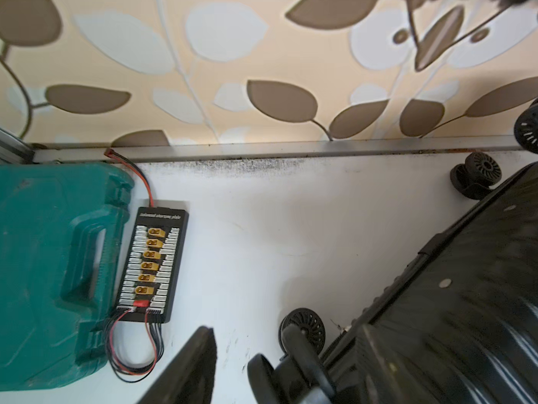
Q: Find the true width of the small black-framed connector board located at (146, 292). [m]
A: around 0.071 m
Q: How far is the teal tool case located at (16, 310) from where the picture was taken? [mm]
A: around 280 mm
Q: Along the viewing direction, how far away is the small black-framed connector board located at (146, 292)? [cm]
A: around 32.3 cm
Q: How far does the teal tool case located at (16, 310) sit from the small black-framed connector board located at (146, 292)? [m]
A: around 0.127 m
